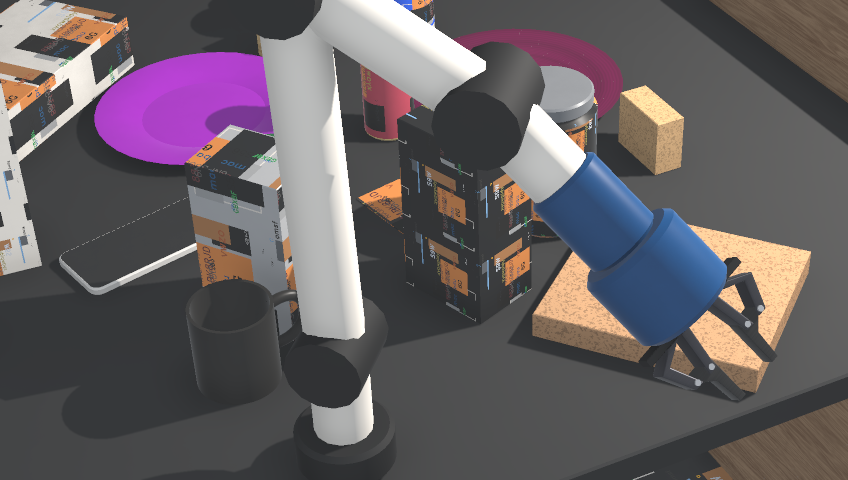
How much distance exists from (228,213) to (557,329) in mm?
299

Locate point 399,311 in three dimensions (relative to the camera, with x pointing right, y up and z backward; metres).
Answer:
(-0.022, -0.064, -1.443)

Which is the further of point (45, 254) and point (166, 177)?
point (166, 177)

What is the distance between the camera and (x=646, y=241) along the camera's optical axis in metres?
1.073

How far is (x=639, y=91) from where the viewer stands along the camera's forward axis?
1.619 m

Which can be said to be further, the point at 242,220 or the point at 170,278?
the point at 170,278

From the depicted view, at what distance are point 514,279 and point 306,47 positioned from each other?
443 mm

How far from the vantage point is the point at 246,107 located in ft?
5.681

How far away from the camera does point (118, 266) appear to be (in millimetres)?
1501

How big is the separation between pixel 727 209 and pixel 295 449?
51.9 centimetres

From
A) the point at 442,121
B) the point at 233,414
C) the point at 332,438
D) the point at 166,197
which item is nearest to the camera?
the point at 442,121

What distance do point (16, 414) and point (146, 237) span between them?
250 mm

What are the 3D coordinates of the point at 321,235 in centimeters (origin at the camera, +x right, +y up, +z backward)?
(-7.2, 0.3, -113.8)

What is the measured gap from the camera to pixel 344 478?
49.29 inches

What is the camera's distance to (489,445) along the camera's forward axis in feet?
4.260

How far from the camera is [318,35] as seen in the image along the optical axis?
1051 mm

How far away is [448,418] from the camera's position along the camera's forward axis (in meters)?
1.326
